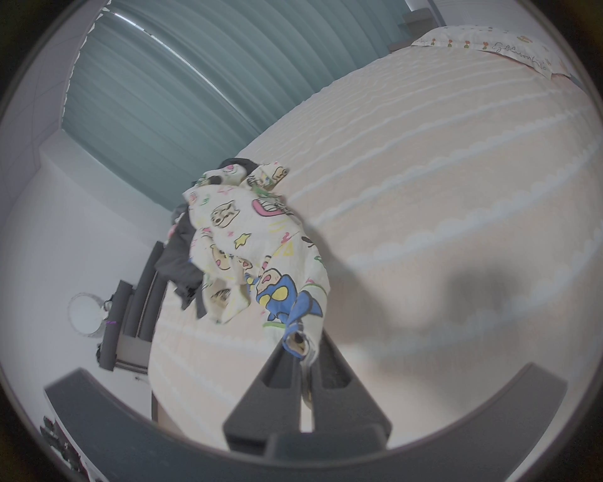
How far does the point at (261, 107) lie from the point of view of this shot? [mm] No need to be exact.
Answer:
1066 mm, roughly.
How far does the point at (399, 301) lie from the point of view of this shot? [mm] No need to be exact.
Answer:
107 mm, roughly.
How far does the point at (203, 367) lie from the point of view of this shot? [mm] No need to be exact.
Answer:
208 mm, roughly.
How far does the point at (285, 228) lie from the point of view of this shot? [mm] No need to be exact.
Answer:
148 mm, roughly.
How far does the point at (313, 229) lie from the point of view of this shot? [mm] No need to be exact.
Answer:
208 mm, roughly.
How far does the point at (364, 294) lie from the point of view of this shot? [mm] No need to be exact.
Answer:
128 mm, roughly.
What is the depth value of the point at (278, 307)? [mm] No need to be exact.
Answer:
That's 107 mm.
